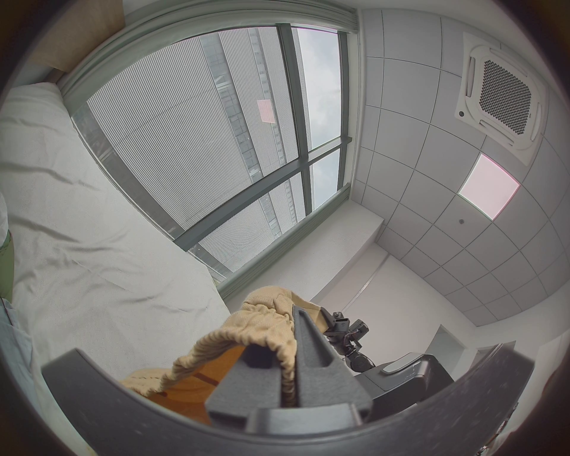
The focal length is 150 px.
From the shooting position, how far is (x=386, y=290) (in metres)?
2.344

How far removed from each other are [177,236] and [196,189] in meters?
0.495

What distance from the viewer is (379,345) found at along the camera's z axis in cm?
185.0

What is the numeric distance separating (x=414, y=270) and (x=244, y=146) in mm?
3479

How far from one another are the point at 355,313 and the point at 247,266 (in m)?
1.935

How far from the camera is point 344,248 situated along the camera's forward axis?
225.0 centimetres

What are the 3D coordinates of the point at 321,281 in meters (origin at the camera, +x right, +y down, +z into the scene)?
(0.517, 0.735, 2.022)

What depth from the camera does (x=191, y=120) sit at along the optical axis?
86.0 cm

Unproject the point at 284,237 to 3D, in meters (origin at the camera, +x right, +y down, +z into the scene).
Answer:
(0.007, 0.132, 2.148)

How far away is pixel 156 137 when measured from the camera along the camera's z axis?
76.3 centimetres

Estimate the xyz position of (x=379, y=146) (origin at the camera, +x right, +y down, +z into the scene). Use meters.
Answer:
(1.262, -1.088, 1.691)

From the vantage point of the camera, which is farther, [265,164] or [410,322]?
[410,322]

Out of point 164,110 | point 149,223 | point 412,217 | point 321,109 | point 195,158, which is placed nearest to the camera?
point 164,110

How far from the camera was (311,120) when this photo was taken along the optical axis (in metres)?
1.551

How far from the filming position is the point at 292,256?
7.484 feet

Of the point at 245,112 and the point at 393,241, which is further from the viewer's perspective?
the point at 393,241

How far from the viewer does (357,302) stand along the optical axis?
2334 millimetres

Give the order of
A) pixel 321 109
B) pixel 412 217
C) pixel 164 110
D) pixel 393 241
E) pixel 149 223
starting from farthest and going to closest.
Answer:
pixel 393 241
pixel 412 217
pixel 321 109
pixel 149 223
pixel 164 110

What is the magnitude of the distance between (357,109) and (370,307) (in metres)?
3.022

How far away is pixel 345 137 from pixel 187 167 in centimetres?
213.7

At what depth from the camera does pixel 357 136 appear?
6.019 ft

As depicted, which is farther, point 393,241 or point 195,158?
point 393,241

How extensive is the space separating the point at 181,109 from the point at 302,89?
46.53 inches
